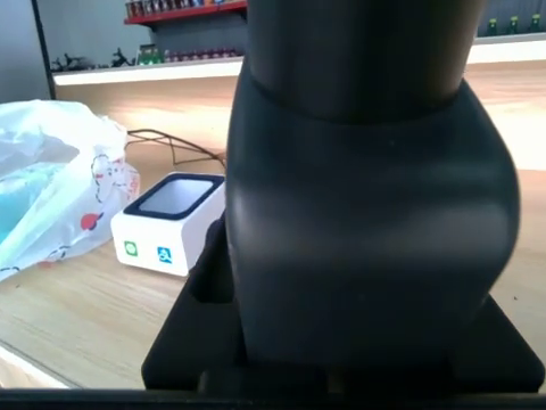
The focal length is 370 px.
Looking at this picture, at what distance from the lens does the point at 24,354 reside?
332 mm

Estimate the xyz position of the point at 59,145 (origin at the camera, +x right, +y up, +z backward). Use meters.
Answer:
(-0.325, 0.092, -0.590)

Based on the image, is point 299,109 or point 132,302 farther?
point 132,302

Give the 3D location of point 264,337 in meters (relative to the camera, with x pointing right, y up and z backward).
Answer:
(-0.001, -0.023, -0.065)

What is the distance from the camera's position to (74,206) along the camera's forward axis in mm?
454

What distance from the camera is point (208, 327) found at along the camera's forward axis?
0.078m

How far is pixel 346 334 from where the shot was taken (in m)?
0.061

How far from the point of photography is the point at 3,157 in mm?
568

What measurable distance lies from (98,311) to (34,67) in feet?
2.103

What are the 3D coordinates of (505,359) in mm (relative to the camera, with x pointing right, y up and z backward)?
(44, -29, -69)

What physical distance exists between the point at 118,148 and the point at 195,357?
53.8cm

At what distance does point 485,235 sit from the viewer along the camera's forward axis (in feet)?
0.156

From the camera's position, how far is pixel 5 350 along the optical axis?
0.334m

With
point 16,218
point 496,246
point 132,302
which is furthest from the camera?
point 16,218

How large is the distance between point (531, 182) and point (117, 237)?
0.504 meters

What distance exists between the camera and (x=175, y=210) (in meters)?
0.408

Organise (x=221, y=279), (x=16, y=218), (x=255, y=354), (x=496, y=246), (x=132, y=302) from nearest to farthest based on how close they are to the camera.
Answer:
(x=496, y=246), (x=255, y=354), (x=221, y=279), (x=132, y=302), (x=16, y=218)

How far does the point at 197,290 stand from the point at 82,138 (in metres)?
0.585

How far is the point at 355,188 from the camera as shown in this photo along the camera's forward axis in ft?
0.157

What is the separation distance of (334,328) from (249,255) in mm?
20

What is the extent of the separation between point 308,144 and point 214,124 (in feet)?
2.422

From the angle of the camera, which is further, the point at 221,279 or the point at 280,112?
the point at 221,279
